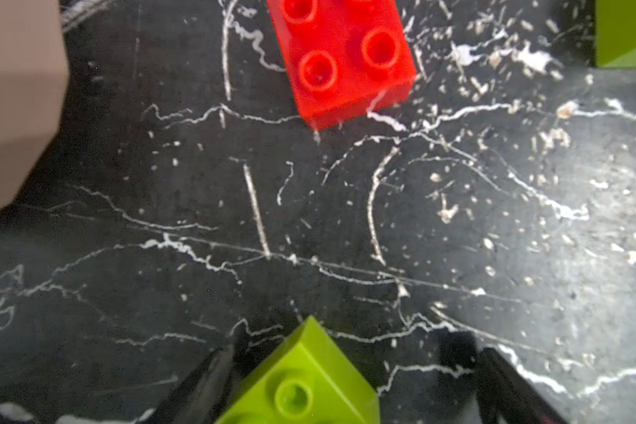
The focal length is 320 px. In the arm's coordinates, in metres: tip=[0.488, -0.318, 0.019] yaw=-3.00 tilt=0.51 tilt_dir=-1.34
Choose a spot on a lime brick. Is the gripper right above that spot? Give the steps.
Lime brick: at (300, 404)
Going straight down, the gripper lands at: (355, 366)
Offset right in the image ≈ -0.012 m
Offset up in the image ≈ 0.000 m
Image right, in the arm's axes = (cos(yaw), sin(yaw)) = (cos(-3.00), sin(-3.00)) = (-0.990, -0.141)
Image up, in the arm's axes = (-sin(yaw), cos(yaw)) = (0.141, -0.990)
Move = offset right · image right + offset up · image up = -0.012 · (-0.990, -0.141) + 0.000 · (0.141, -0.990) = (0.012, 0.002) m
New position = tip + move = (0.488, -0.318) + (0.012, 0.002) = (0.500, -0.316) m
Distance to move = √(0.012² + 0.002²) = 0.012 m
Lined up (within 0.02 m)? 0.012 < 0.02, so yes
